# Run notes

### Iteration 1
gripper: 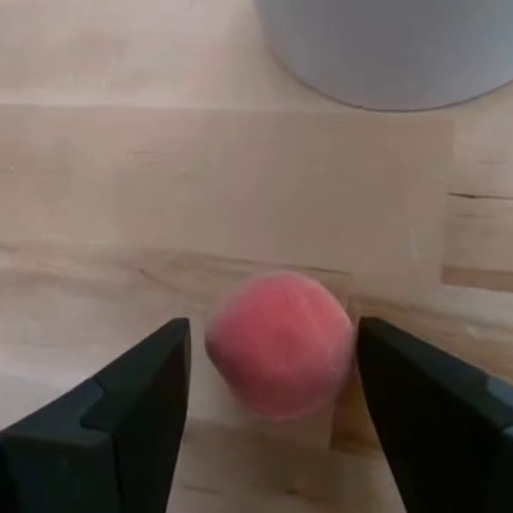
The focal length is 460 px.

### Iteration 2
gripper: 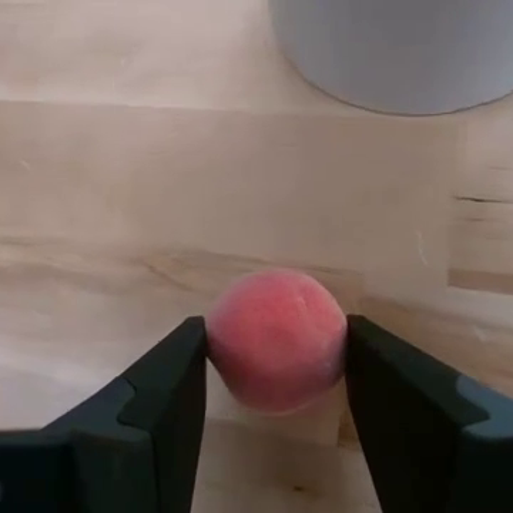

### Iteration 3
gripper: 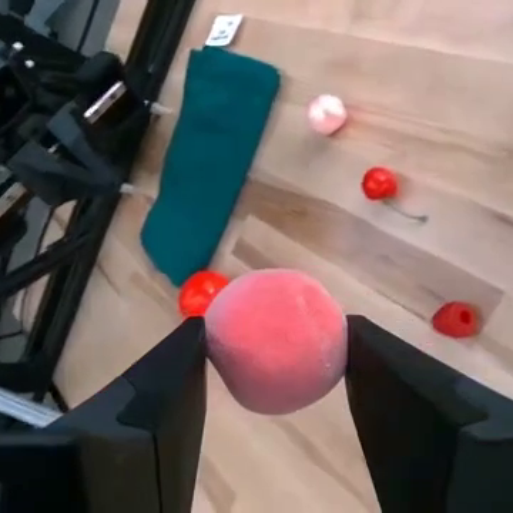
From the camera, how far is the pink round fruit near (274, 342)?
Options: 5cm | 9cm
9cm
